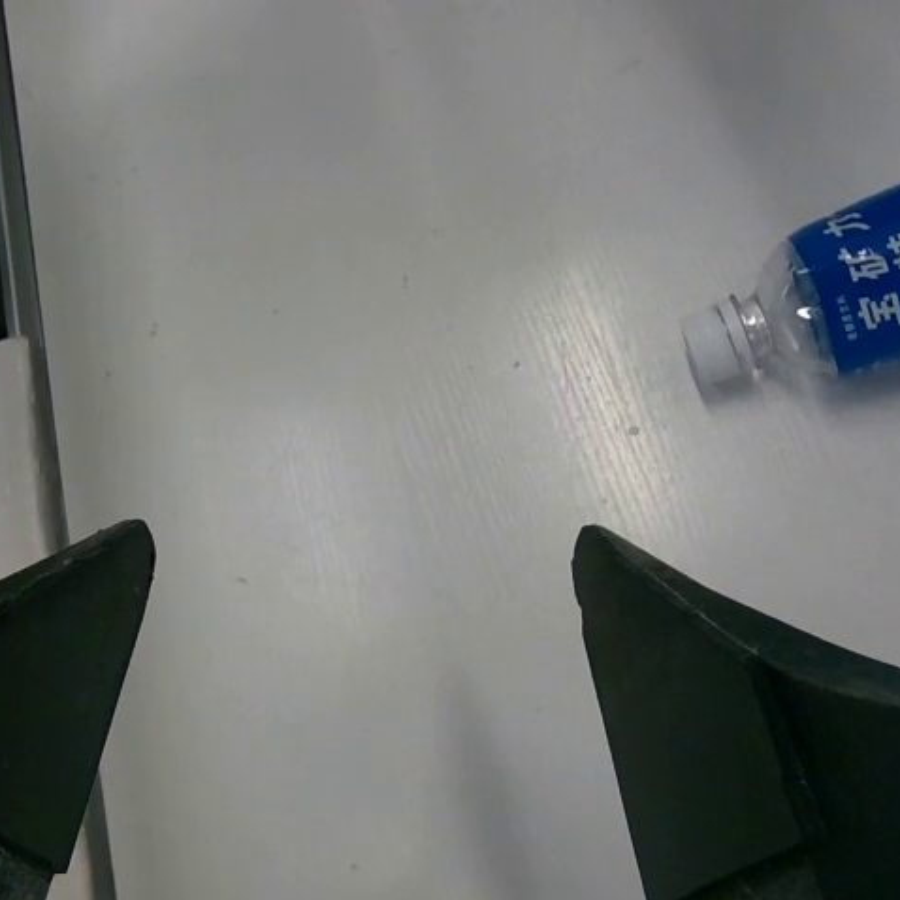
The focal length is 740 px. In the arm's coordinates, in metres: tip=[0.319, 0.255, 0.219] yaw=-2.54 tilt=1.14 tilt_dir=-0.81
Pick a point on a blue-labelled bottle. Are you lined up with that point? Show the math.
Blue-labelled bottle: pixel (857, 292)
Going straight down, the gripper lands at: (526, 590)
Error right in the picture ~ 0.131 m
Error up in the picture ~ 0.097 m
Picture right, in the arm's axes = (cos(yaw), sin(yaw)) = (cos(-2.54), sin(-2.54)) = (-0.824, -0.566)
Picture up, in the arm's axes = (-sin(yaw), cos(yaw)) = (0.566, -0.824)
Move = error right * picture right + error up * picture up = 0.131 * (-0.824, -0.566) + 0.097 * (0.566, -0.824) = (-0.053, -0.154) m
Target = tip + move = (0.319, 0.255) + (-0.053, -0.154) = (0.266, 0.101) m
Length of the move = sqrt((-0.053)**2 + (-0.154)**2) = 0.163 m
Lined up (within 0.02 m)? 0.163 >= 0.02, so no
